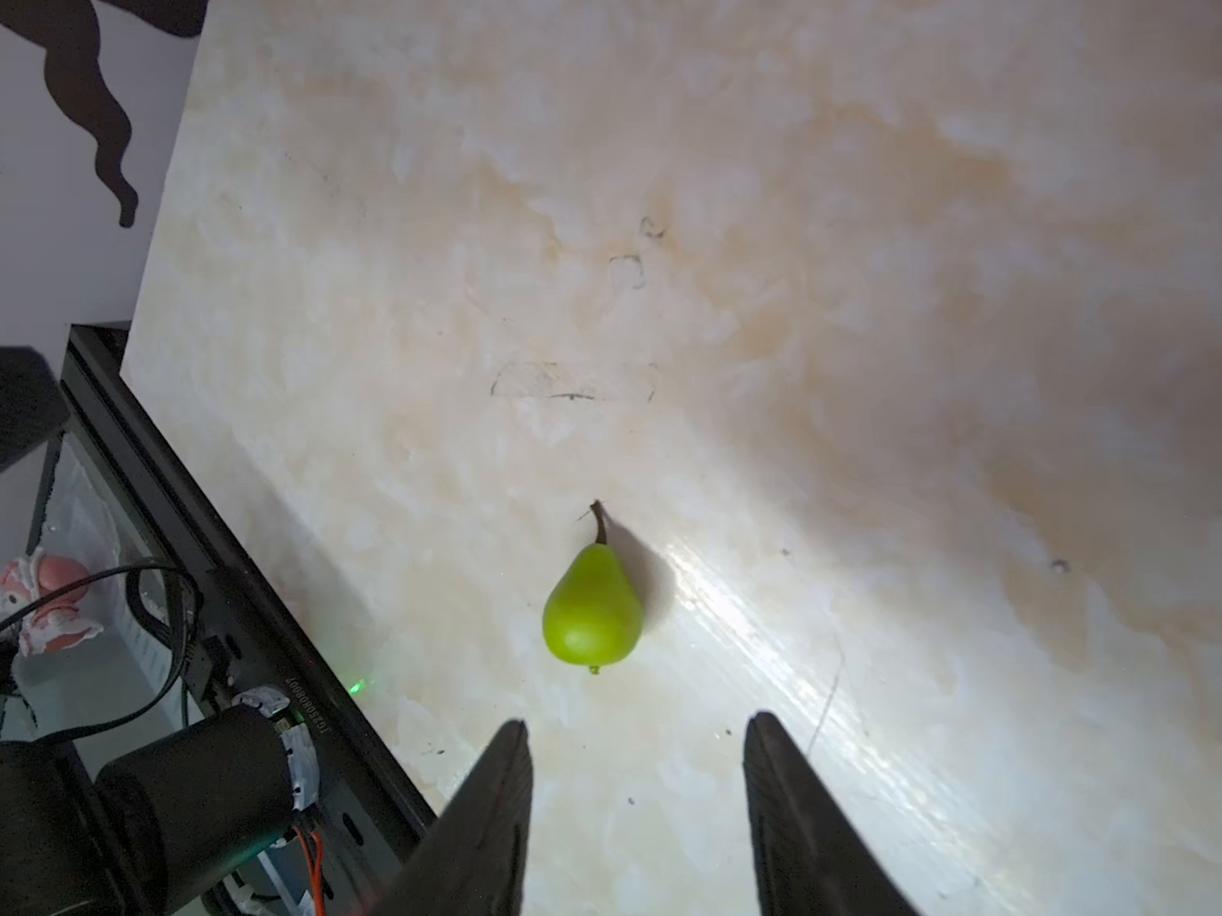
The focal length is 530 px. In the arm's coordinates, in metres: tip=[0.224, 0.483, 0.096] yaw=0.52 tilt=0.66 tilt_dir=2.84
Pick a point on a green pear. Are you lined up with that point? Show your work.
Green pear: at (592, 612)
Spot straight below the gripper: (749, 615)
Gap right in the image ≈ -0.041 m
Gap up in the image ≈ 0.003 m
Image right, in the arm's axes = (cos(yaw), sin(yaw)) = (cos(0.52), sin(0.52)) = (0.868, 0.497)
Image up, in the arm's axes = (-sin(yaw), cos(yaw)) = (-0.497, 0.868)
Move = gap right * image right + gap up * image up = -0.041 * (0.868, 0.497) + 0.003 * (-0.497, 0.868) = (-0.037, -0.018) m
Target = tip + move = (0.224, 0.483) + (-0.037, -0.018) = (0.187, 0.465) m
Distance to move = sqrt((-0.037)^2 + (-0.018)^2) = 0.041 m
Lined up (within 0.02 m)? 0.041 >= 0.02, so no
